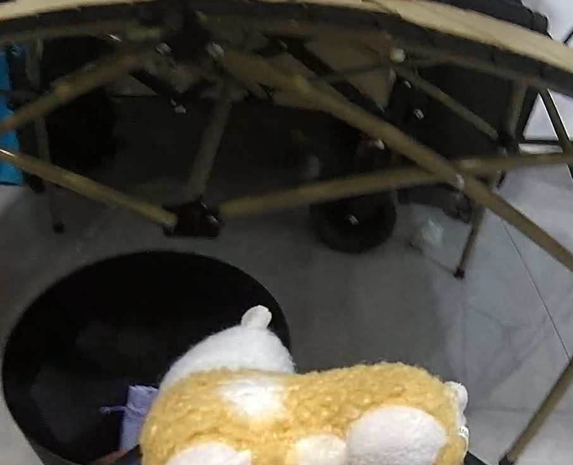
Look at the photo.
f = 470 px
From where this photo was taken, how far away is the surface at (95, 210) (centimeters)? about 98.1cm
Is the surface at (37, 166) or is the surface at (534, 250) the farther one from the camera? the surface at (534, 250)
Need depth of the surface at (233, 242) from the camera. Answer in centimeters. about 90.9cm
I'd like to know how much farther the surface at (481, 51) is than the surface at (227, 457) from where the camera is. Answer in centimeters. about 12.0cm
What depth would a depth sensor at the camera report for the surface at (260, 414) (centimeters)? about 10.2cm
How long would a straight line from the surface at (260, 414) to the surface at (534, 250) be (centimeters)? about 109.2cm
